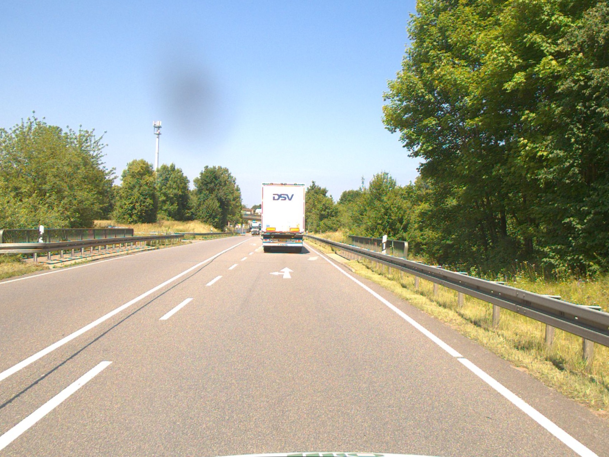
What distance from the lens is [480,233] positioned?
78.7 ft

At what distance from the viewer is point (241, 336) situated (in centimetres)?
855

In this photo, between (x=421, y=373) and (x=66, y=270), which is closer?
(x=421, y=373)

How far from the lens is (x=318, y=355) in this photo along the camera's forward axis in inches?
287

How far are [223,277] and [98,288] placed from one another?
450 cm

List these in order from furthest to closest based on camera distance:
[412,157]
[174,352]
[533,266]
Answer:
1. [412,157]
2. [533,266]
3. [174,352]

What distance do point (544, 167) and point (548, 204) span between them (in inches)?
41.6

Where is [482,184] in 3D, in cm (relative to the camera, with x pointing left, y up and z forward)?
(-613, 145, 2117)

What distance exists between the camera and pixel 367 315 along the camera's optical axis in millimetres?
10602

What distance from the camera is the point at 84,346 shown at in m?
7.62

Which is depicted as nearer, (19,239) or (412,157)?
(19,239)

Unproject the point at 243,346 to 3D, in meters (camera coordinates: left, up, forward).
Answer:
(0.78, -1.43, 7.87)

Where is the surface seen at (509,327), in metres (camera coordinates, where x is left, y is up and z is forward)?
(-3.22, -1.48, 9.65)

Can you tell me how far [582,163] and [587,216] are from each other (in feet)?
4.12

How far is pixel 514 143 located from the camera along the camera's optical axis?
17152 mm

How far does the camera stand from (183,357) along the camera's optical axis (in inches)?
281

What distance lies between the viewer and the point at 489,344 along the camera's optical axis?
8.17 meters

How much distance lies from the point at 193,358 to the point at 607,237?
37.5ft

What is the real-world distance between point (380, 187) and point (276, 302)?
35.7 meters

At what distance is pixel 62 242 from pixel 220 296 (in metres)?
15.5

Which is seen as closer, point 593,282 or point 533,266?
point 593,282

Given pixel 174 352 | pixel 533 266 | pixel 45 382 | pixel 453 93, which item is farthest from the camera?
pixel 453 93

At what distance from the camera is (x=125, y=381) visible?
6024 mm
